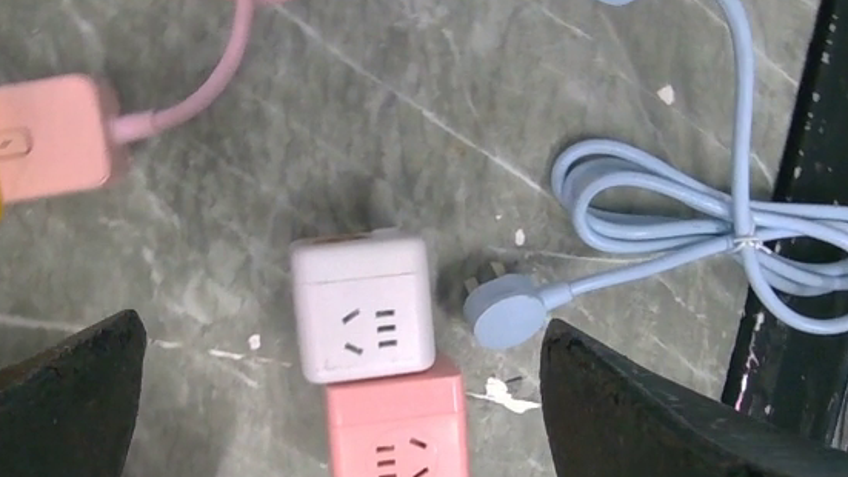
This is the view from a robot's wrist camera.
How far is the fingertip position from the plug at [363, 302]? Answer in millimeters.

Around 124 mm, I'd say.

